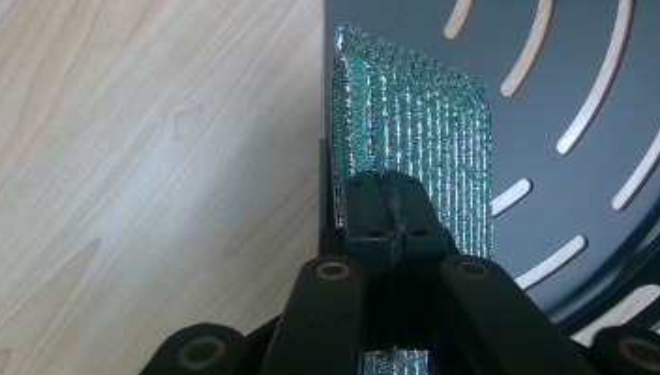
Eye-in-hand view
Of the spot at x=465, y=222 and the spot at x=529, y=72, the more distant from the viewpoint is the spot at x=529, y=72.
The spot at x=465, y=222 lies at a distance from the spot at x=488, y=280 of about 8.6 centimeters.
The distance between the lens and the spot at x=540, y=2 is 20.0 centimeters.
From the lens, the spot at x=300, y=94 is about 20.3 centimeters away.
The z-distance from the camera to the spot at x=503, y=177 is 20.0 centimeters.
